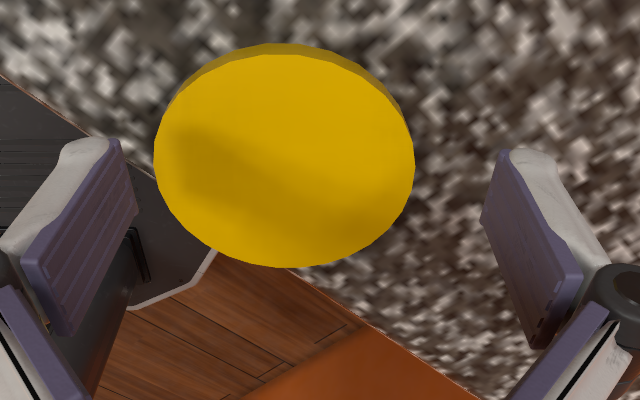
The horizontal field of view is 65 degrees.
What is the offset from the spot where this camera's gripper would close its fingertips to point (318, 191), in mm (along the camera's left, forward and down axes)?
(-2, 31, 3)

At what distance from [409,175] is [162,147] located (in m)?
0.079

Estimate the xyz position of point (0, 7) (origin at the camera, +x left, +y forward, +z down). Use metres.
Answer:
(0.087, 0.136, -0.052)

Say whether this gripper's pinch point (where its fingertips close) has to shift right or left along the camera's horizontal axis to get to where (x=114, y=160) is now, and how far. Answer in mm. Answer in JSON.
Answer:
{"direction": "left", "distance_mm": 48}

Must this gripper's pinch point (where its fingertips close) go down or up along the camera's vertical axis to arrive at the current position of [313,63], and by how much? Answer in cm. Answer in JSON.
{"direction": "up", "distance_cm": 3.2}

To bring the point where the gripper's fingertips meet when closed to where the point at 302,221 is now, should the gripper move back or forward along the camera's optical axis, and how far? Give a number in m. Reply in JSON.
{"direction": "forward", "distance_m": 0.039}

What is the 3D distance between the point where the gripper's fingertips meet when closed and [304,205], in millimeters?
35

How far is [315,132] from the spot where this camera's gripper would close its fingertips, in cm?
2.2

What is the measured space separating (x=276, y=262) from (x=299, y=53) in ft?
0.267

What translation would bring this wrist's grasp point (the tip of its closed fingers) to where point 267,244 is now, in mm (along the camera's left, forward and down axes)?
(16, 46, 22)

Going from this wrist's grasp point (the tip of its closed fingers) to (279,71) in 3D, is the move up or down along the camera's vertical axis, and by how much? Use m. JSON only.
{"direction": "up", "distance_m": 0.030}

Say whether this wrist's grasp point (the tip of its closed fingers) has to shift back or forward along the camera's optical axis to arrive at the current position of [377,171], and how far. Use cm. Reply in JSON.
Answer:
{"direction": "forward", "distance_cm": 2.6}

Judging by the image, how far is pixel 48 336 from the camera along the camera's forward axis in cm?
8.4

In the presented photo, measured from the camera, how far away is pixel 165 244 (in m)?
0.886

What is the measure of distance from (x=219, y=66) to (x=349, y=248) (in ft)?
0.263

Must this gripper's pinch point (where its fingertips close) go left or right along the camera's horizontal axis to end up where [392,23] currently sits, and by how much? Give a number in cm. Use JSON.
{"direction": "right", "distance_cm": 2.3}

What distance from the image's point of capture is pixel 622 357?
0.291ft

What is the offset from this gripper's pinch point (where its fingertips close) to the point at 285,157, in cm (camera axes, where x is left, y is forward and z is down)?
(0.8, 2.2, -0.8)

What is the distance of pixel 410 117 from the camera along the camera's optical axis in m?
0.159

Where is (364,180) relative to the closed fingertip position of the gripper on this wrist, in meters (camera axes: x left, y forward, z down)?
(-0.017, 0.028, -0.001)
